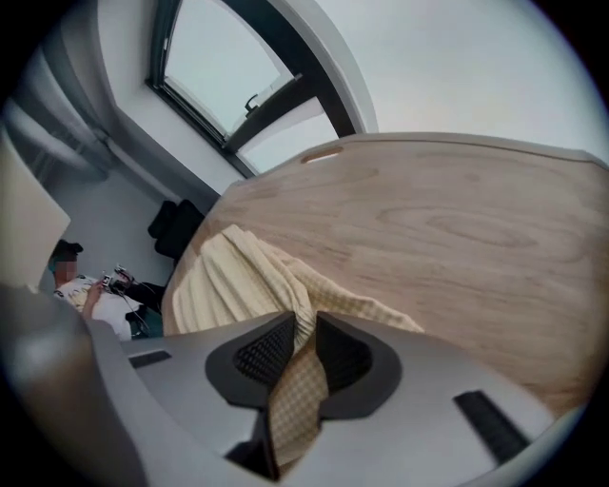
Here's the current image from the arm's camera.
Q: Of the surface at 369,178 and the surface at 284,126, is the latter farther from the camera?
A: yes
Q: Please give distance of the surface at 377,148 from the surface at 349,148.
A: approx. 6.1cm
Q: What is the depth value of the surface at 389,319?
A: approx. 9.6cm
